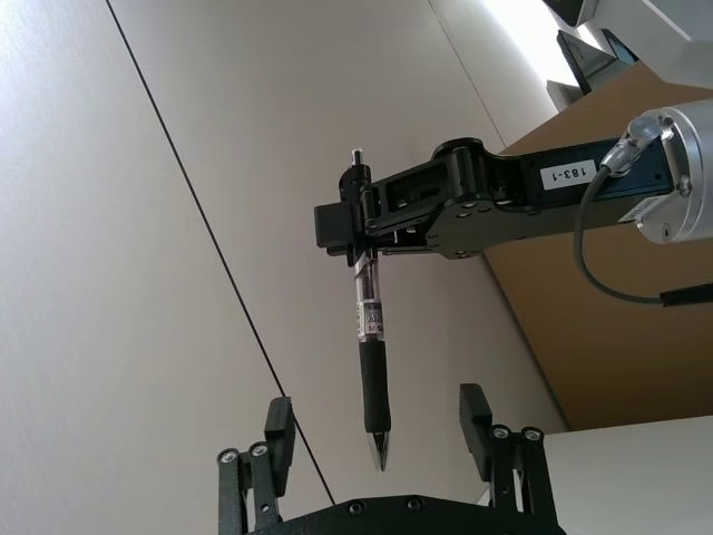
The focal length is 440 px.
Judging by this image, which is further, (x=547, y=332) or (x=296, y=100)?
(x=547, y=332)

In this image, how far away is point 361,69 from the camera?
897mm

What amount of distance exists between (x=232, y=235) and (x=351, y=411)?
0.946 feet

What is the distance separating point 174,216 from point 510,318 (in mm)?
694

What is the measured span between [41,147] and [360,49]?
65.4cm

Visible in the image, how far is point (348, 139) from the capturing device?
79.6 centimetres

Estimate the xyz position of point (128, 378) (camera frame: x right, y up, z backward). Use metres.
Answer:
(-0.233, -0.119, -0.442)

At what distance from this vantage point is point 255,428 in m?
0.508

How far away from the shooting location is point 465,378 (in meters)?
0.771

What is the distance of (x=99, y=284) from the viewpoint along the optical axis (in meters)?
0.458

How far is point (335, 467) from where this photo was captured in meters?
0.555

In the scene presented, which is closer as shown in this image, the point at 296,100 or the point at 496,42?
the point at 296,100

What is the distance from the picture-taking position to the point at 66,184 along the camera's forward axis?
0.471 metres

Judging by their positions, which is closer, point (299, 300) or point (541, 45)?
point (299, 300)

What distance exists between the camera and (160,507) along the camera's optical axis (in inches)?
16.43

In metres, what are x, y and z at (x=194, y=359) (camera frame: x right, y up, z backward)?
(-0.185, -0.111, -0.493)

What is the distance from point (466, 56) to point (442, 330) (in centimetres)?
86.3

